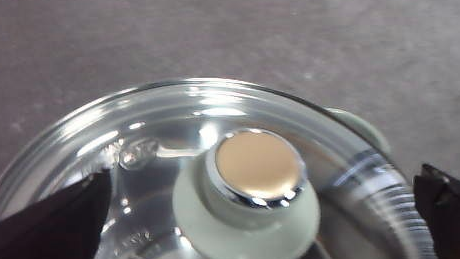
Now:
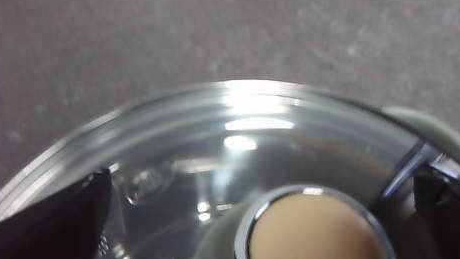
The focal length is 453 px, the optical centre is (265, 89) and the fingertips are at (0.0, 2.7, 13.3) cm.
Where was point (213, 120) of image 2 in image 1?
[192, 106]
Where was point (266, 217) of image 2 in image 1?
[227, 143]
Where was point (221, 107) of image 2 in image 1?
[199, 97]
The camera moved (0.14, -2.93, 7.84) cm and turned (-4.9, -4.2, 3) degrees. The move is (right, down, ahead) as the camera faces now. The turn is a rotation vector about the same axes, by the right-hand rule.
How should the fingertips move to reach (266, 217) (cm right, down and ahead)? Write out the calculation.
Match in image 1: (227, 143)
Lens distortion: small
Without the rotation = (227, 143) rotated by (4.9, 4.2, -3) degrees = (262, 105)
Parallax in y = 105 - 217 = -112 px
Pixels from centre = 105 - 89 = 16 px
Depth = (focal length × move down - pixels from centre × move ahead) / parallax = (453 × (-2.93) - 16 × 7.84) / (-112) = (-1327.29 - 125.44) / (-112) = -1452.73 / (-112) = 13.0 cm
Right of the camera = (x - centre x) × depth / focal length = (266 - 265) × 13.0 / 453 = 0.0 cm
Down from the camera = (y - centre y) × depth / focal length = (217 - 89) × 13.0 / 453 = 3.7 cm
From the fingertips = (right, down, depth) - fingertips = (0.0, 3.7, 13.0) - (0.0, 2.7, 13.3) = (0.0, 1.0, -0.3) cm
Between the fingers? yes
